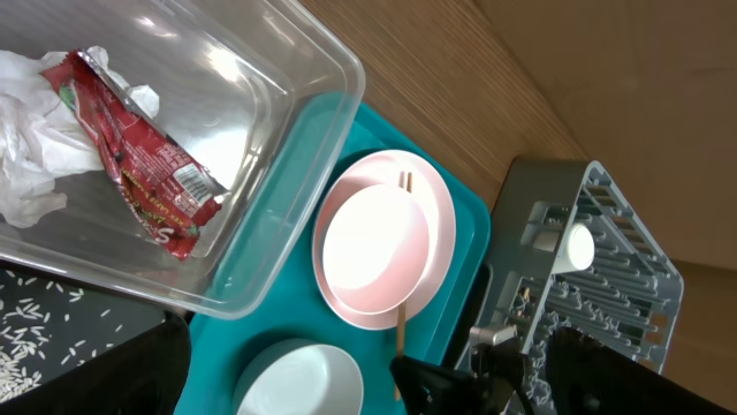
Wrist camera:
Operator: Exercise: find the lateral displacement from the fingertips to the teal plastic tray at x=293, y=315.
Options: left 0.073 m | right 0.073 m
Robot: left 0.073 m
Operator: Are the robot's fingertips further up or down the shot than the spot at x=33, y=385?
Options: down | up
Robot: up
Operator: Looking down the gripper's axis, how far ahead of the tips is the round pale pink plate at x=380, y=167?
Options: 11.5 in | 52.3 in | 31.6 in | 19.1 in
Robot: 11.5 in
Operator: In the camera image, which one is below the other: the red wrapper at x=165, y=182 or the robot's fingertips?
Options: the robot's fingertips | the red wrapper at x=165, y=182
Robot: the robot's fingertips
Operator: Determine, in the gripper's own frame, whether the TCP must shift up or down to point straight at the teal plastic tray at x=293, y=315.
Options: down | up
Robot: down
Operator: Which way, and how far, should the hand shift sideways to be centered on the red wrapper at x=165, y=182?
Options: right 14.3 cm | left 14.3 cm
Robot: left 14.3 cm
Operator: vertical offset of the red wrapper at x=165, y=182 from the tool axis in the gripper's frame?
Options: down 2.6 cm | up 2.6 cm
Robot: down 2.6 cm
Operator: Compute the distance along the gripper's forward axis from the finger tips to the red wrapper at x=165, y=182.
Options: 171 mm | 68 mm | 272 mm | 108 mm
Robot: 171 mm
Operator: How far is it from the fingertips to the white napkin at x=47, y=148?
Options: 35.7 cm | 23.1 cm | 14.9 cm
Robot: 23.1 cm
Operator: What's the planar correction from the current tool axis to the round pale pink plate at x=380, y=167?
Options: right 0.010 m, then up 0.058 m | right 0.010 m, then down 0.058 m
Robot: right 0.010 m, then down 0.058 m
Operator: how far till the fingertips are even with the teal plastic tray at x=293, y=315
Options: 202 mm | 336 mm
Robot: 202 mm
